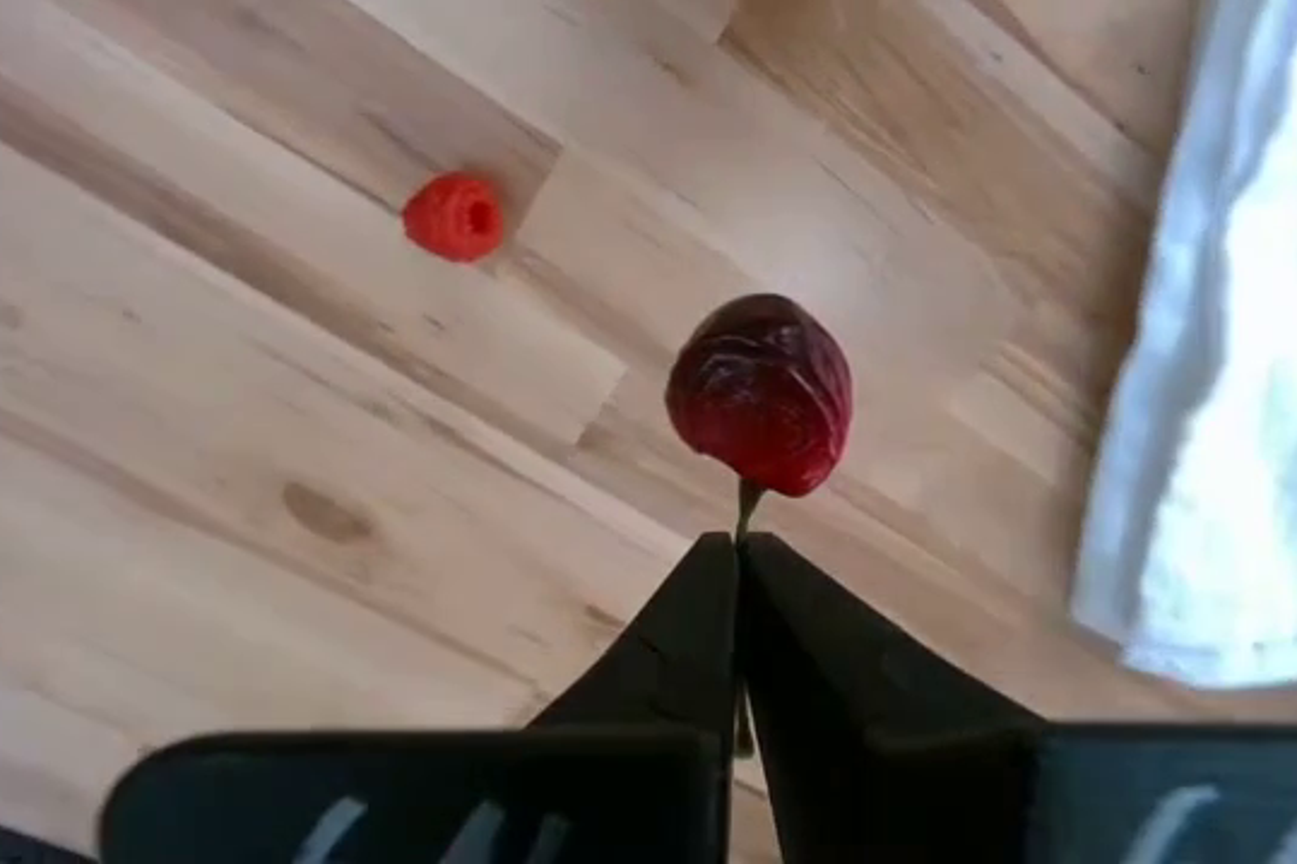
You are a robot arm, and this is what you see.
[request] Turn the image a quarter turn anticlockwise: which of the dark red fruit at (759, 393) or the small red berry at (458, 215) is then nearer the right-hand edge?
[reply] The dark red fruit.
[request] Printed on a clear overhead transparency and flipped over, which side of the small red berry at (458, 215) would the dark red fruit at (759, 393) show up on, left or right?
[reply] Left.
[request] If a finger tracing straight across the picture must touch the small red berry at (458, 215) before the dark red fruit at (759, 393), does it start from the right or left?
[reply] Left.
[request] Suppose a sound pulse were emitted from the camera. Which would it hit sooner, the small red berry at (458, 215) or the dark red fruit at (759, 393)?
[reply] The dark red fruit.
